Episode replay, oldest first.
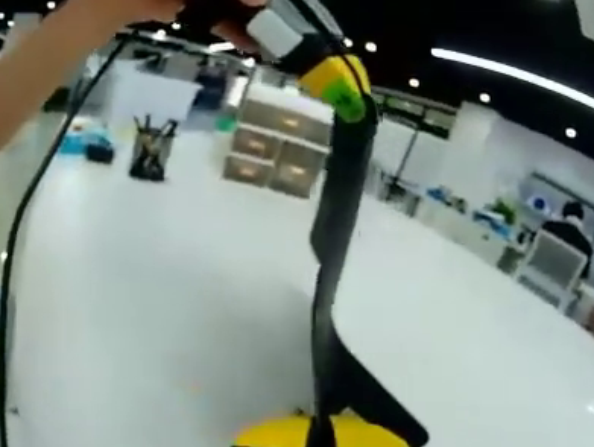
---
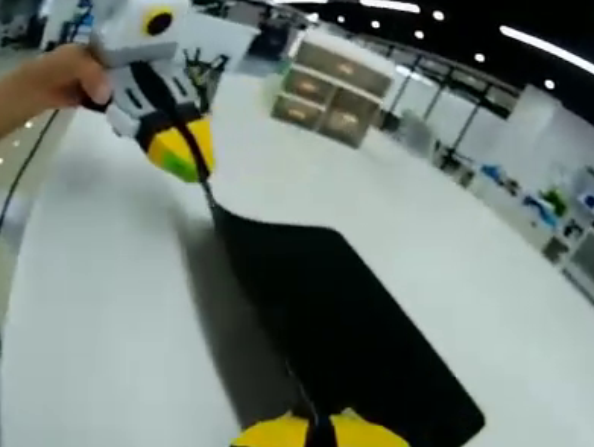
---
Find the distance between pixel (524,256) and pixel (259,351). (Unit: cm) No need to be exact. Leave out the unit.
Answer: 79
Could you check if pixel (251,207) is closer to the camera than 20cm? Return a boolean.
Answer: False
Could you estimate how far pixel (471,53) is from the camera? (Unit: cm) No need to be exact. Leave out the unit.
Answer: 460
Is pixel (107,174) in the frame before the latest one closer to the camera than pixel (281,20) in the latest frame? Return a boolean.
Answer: True
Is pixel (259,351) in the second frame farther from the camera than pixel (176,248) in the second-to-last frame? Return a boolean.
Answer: False
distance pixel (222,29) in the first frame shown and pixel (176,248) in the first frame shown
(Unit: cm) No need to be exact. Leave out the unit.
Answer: 27
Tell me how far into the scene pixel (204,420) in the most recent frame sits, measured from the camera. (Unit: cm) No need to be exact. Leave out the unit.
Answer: 13
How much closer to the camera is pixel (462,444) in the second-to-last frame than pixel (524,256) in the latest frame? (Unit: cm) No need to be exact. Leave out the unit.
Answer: 48
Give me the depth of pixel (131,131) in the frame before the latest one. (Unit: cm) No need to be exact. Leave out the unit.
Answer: 110
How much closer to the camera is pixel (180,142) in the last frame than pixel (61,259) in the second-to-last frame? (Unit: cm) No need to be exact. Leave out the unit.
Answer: 5
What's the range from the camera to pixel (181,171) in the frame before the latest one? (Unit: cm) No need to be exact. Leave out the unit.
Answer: 75
